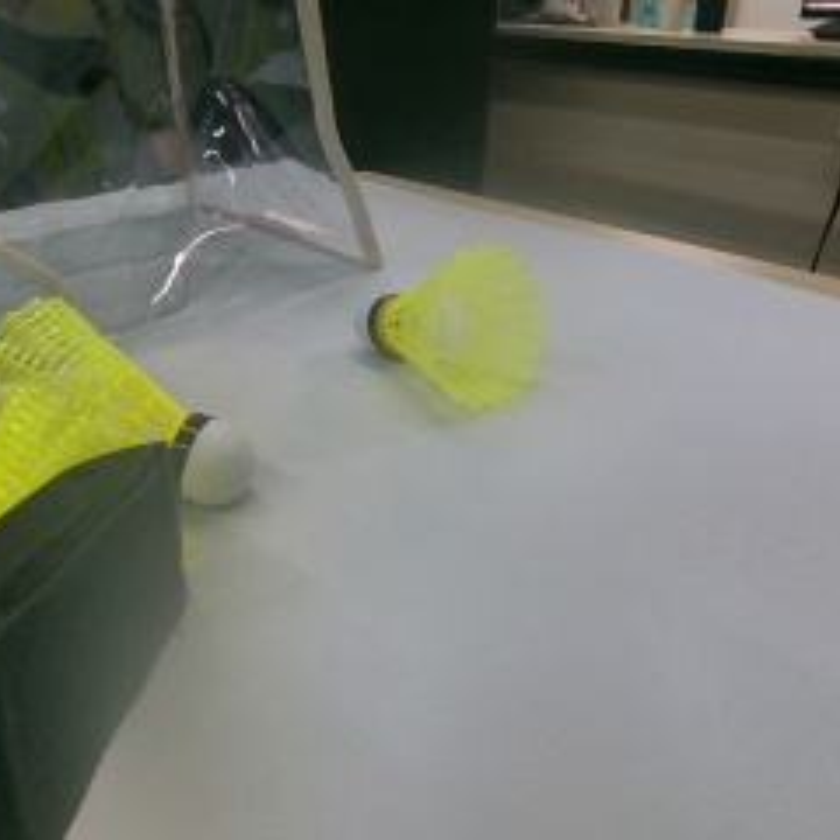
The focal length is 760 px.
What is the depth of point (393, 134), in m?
1.204
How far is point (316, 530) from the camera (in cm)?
23.5
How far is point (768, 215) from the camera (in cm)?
147.8
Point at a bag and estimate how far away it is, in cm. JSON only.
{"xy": [33, 99], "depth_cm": 30.7}
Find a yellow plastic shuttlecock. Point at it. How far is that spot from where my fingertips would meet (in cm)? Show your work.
Where the fingertips would meet: pixel (528, 463), depth ≈ 11.2 cm
Yellow plastic shuttlecock: pixel (460, 323), depth ≈ 33.0 cm
Ahead = object depth - fingertip depth = 33.0 - 11.2 = 21.8 cm
Right of the fingertips ≈ -1.2 cm
Down from the fingertips ≈ -4.8 cm
Straight-line distance = √(ahead² + right² + down²) = √(21.8² + (-1.2)² + (-4.8)²) = 22.4 cm
